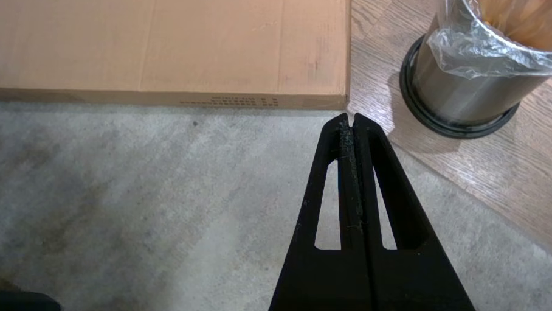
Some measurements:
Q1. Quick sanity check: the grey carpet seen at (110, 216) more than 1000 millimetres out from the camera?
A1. No

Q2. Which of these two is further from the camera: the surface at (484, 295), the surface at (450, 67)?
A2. The surface at (484, 295)

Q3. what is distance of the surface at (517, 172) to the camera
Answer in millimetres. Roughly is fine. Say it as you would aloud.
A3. Six hundred eighty-six millimetres

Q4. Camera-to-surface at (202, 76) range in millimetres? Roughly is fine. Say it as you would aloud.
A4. Seven hundred twenty-one millimetres

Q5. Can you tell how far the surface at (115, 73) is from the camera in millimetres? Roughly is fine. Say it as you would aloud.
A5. Seven hundred forty millimetres

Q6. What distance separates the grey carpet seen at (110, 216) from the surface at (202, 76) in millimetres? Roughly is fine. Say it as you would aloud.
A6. Three hundred seven millimetres

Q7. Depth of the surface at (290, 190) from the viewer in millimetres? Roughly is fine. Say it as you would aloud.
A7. Seven hundred twenty-eight millimetres

